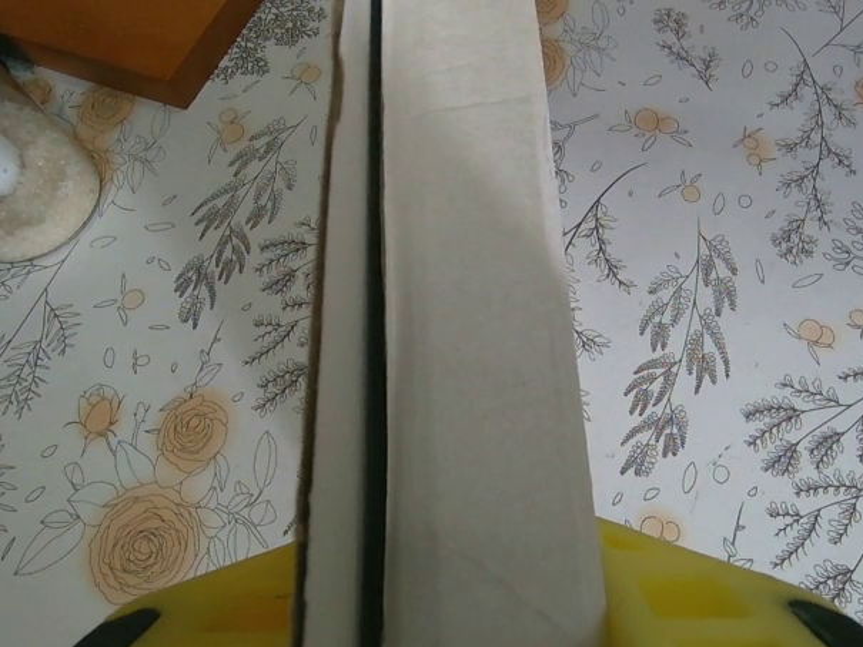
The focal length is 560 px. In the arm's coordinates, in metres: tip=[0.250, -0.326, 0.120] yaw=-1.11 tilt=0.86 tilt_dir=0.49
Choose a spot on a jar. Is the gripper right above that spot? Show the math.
Jar: at (49, 177)
Going straight down, the gripper lands at: (472, 546)
Error right in the picture ≈ -0.167 m
Error up in the picture ≈ 0.144 m
Picture right, in the arm's axes = (cos(yaw), sin(yaw)) = (cos(-1.11), sin(-1.11)) = (0.445, -0.896)
Picture up, in the arm's axes = (-sin(yaw), cos(yaw)) = (0.896, 0.445)
Move = error right × picture right + error up × picture up = -0.167 × (0.445, -0.896) + 0.144 × (0.896, 0.445) = (0.055, 0.214) m
Goal = tip + move = (0.250, -0.326) + (0.055, 0.214) = (0.305, -0.112) m
Length of the move = √(0.055² + 0.214²) = 0.221 m
Lined up (within 0.02 m)? 0.221 ≥ 0.02, so no
